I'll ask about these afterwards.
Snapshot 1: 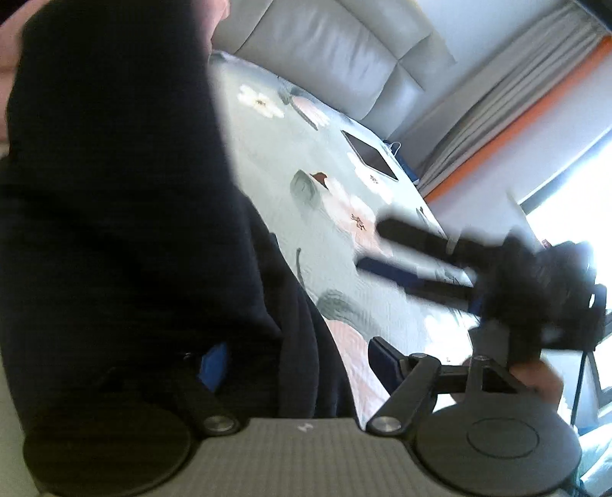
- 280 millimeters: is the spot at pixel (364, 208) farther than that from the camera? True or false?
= true
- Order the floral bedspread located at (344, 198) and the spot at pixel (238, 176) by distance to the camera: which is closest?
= spot at pixel (238, 176)
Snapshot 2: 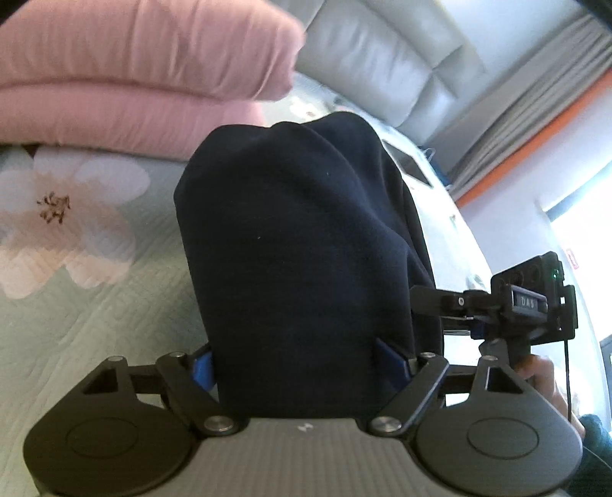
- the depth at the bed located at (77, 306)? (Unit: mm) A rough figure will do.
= 177
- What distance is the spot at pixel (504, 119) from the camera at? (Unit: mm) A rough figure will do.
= 1239
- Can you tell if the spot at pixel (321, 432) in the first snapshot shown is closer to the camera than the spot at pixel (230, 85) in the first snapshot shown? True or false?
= true
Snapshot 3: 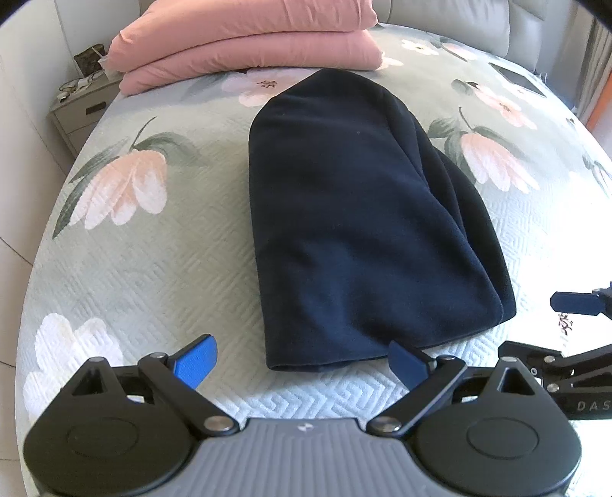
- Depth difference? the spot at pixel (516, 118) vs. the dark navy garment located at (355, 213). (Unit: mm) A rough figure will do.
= 266
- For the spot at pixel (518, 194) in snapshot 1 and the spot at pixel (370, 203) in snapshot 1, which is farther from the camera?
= spot at pixel (518, 194) in snapshot 1
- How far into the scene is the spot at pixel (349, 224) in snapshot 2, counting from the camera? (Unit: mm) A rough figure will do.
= 139
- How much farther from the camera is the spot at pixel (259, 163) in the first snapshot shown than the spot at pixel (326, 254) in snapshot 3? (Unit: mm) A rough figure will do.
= 206
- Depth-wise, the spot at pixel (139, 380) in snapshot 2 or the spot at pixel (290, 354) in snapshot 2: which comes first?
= spot at pixel (139, 380) in snapshot 2
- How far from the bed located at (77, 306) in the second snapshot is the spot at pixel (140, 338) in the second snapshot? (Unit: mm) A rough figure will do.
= 63
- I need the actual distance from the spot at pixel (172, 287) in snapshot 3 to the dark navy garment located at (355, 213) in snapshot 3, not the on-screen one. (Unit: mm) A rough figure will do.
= 193
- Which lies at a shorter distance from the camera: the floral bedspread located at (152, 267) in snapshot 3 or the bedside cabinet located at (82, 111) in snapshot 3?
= floral bedspread
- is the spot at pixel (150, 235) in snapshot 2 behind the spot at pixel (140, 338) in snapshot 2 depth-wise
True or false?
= true
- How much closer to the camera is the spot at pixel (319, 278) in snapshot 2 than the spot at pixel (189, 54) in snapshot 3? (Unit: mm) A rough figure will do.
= 294
